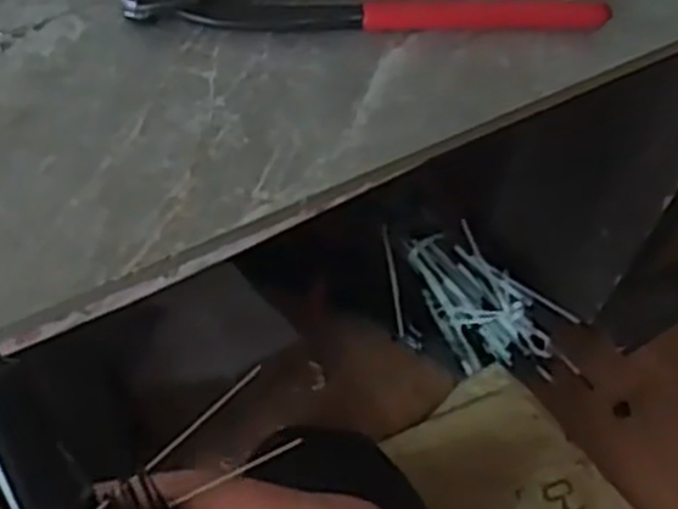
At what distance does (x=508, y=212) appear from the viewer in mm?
1136

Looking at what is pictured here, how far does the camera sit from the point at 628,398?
115.3cm

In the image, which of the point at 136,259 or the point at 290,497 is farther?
the point at 136,259

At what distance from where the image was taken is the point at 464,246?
1.18m

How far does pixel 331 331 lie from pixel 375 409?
0.11 meters

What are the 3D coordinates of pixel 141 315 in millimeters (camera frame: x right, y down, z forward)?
(-236, 74, 1118)

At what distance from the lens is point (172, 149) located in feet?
1.20

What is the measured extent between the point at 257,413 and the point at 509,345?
1.031ft

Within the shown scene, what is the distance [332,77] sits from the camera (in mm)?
384

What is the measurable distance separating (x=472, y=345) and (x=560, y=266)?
16.2cm

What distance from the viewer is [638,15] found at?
40.1 centimetres

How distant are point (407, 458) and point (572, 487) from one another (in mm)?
189

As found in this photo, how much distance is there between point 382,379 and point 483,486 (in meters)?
0.17

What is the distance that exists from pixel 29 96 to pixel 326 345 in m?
0.82

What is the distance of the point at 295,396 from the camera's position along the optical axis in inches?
45.79

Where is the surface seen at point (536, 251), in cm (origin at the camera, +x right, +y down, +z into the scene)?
(22.7, -0.4, 110.3)

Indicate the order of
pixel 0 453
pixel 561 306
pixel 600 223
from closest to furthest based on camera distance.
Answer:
pixel 0 453 → pixel 600 223 → pixel 561 306

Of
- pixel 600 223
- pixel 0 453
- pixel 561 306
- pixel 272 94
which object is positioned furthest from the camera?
pixel 561 306

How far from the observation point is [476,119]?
37.8 centimetres

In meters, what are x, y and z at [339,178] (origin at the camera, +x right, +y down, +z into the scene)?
(0.000, -0.029, 0.363)

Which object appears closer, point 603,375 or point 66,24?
point 66,24

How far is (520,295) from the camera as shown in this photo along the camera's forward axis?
1.12m

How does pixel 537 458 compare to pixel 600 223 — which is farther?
pixel 537 458
